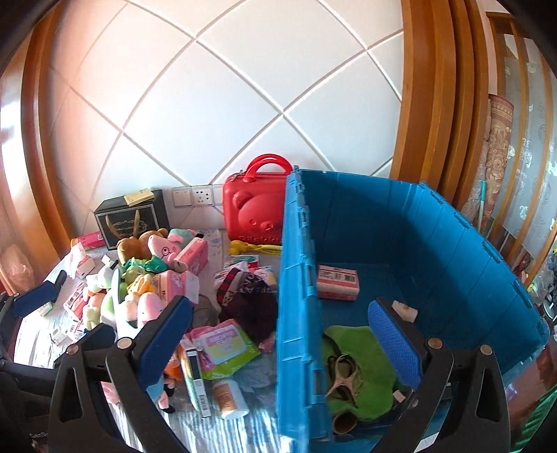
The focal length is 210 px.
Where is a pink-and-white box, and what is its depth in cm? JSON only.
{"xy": [338, 282], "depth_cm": 52.5}
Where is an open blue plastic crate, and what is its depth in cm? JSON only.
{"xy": [299, 278], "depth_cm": 21.1}
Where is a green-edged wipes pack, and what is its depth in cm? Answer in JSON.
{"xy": [226, 345], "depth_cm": 36.1}
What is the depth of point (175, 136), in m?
0.618
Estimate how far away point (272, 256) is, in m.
0.669
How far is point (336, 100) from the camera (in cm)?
60.7
